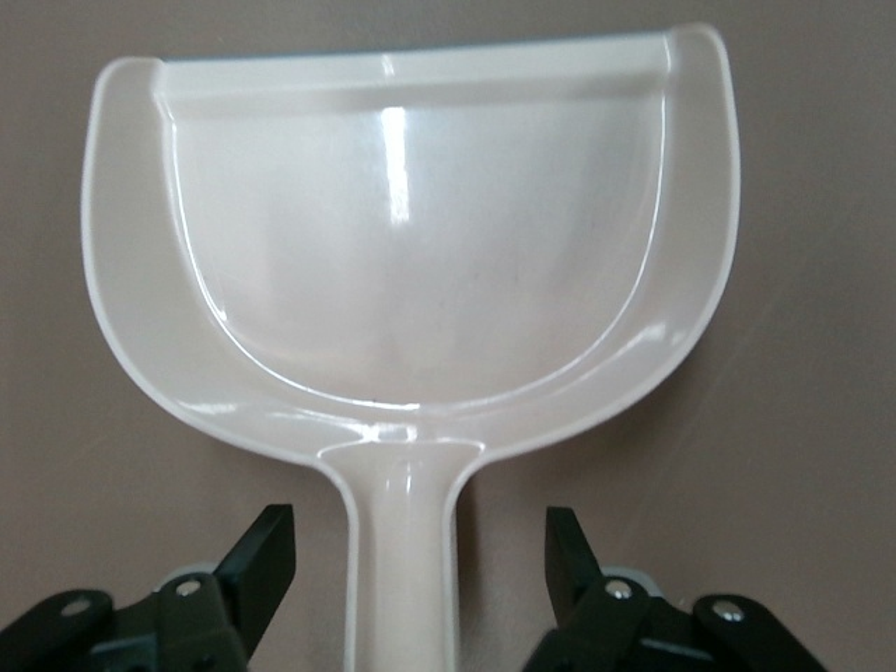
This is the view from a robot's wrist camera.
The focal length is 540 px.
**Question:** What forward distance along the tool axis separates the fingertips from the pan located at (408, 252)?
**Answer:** 0.063 metres.

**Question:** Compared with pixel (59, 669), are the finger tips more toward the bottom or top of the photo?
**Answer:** Top.

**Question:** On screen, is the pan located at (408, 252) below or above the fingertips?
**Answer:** Above.

